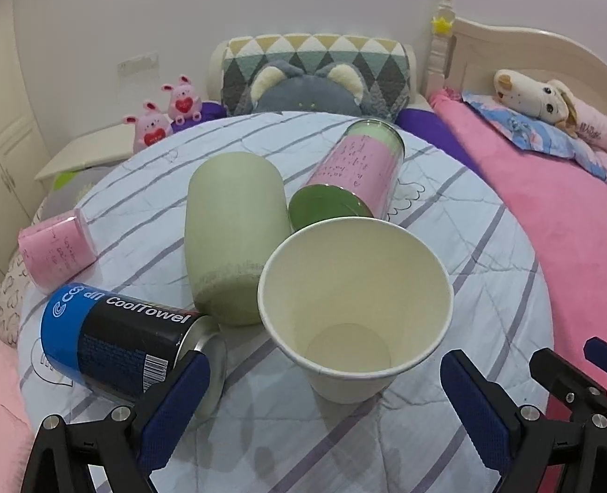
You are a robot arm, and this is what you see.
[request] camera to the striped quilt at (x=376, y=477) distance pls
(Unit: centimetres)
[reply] Relative to the camera, the striped quilt at (x=376, y=477) sits at a depth of 11.3 cm.
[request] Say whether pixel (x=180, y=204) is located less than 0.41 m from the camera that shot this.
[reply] yes
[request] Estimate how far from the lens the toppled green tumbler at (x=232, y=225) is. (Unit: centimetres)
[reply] Along the camera's viewing axis, the toppled green tumbler at (x=232, y=225) is 15.9 cm out.
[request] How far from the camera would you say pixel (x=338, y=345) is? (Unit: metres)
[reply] Relative to the camera, pixel (x=338, y=345) sits at a depth of 0.149 m.
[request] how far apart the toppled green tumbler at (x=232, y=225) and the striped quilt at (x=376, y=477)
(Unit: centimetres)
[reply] The vector from the toppled green tumbler at (x=232, y=225) to the striped quilt at (x=376, y=477) has a length of 16.2 cm.
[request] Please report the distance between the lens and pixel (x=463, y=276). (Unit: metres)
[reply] The estimated depth of pixel (x=463, y=276) from the camera is 0.201 m.
